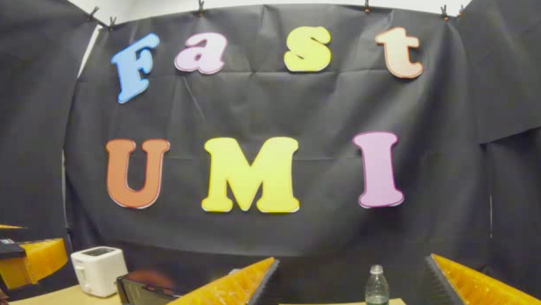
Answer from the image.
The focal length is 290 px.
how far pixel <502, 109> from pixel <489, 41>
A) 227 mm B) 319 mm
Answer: B
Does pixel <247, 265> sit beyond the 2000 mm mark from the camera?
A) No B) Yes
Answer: A
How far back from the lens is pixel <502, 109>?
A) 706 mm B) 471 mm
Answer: A
